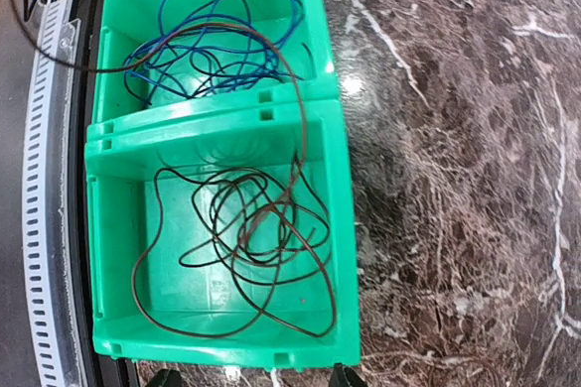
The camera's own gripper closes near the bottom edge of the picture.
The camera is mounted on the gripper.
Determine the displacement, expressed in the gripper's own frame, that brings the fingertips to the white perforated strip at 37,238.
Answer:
The gripper should go 0.206 m to the left, 0.054 m down and 0.177 m forward.
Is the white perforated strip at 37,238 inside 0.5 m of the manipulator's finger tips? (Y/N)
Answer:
Y
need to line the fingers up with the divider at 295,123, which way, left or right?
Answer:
I'm going with right.
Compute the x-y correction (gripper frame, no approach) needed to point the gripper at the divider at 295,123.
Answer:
The in-plane displacement from the gripper axis to the divider at 295,123 amounts to 0.018 m to the right and 0.059 m up.
